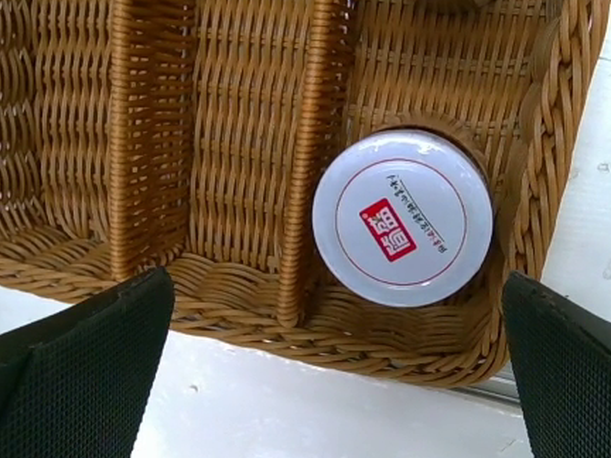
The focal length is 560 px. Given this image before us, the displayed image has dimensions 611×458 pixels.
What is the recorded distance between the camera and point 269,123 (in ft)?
0.958

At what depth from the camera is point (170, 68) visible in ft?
0.908

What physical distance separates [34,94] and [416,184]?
24.6cm

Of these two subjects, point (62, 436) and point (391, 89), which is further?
point (391, 89)

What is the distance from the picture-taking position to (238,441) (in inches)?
14.24

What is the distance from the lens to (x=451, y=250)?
0.182 metres

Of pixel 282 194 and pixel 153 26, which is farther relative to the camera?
pixel 282 194

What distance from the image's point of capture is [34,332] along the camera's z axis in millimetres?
103

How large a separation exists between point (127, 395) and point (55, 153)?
24.4 cm

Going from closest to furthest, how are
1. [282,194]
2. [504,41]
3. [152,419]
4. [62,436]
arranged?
[62,436] → [504,41] → [282,194] → [152,419]

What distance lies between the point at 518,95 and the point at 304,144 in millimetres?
105

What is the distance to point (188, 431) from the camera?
0.371 m

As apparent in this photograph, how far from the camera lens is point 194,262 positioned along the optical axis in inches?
12.47

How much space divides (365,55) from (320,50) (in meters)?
0.052

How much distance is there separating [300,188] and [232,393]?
171 mm

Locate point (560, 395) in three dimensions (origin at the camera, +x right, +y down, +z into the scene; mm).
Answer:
(49, 32, 103)

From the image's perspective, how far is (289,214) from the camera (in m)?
0.241

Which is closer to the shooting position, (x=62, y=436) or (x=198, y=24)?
(x=62, y=436)

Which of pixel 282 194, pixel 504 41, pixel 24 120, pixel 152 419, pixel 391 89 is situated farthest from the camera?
pixel 152 419

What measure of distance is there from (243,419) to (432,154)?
24.2 centimetres

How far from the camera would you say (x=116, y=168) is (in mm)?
260

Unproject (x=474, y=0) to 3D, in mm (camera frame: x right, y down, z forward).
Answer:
(67, -91, 213)

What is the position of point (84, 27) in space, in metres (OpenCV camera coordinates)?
(-0.118, -0.108, 0.306)
